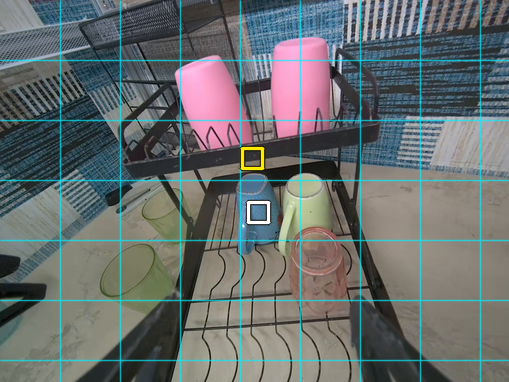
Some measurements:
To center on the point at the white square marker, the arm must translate left.
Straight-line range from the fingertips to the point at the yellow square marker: 6 inches.
